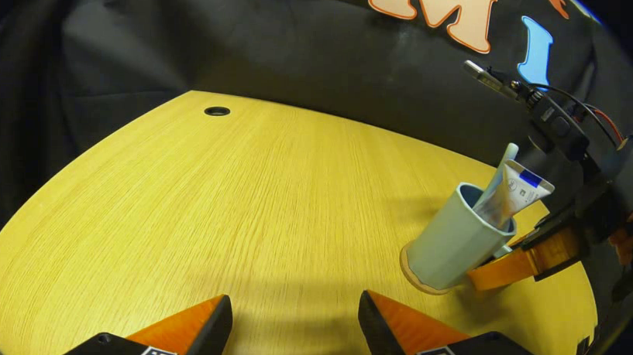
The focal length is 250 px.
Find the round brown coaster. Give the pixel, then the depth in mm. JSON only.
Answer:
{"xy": [411, 278], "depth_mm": 226}

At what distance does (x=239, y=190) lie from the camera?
0.912ft

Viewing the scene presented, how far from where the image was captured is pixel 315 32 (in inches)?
18.39

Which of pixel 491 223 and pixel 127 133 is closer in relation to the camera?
pixel 491 223

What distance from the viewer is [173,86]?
19.30 inches

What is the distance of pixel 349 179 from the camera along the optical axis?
0.356m

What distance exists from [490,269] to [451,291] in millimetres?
79

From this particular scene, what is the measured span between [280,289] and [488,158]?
797 millimetres

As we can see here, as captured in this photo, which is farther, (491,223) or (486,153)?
(486,153)

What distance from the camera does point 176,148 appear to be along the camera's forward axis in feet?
1.041

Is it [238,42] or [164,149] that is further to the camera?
[238,42]

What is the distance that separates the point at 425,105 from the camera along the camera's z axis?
580 millimetres

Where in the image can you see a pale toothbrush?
(507, 155)

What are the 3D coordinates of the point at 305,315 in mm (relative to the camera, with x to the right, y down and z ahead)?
(-7, 125, 171)

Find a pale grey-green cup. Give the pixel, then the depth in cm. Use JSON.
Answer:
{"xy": [448, 243], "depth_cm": 19.8}

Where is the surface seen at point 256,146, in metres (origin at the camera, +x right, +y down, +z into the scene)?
(-0.093, -0.056, 0.374)

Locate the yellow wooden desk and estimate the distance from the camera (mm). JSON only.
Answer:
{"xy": [190, 223], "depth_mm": 218}

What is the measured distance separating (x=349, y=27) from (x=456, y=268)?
0.554 m

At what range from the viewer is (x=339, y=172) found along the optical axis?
0.366m

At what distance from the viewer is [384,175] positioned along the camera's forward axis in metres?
0.394

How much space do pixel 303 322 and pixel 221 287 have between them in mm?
74

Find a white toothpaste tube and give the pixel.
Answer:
[513,193]
